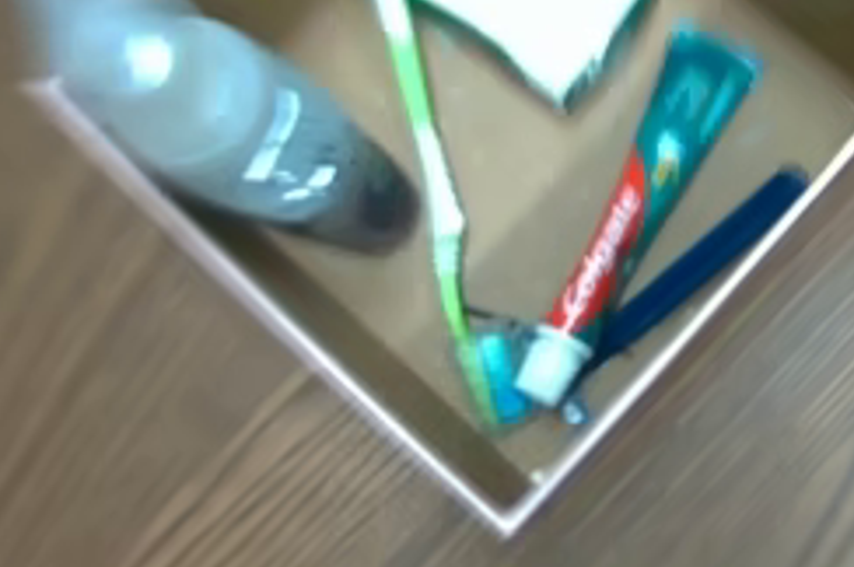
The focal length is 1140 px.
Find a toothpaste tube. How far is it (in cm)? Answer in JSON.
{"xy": [705, 82], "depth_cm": 40.1}
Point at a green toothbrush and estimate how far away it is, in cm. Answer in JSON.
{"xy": [449, 222], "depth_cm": 40.1}
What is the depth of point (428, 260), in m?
0.412
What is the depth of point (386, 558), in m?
0.404
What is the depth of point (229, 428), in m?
0.413
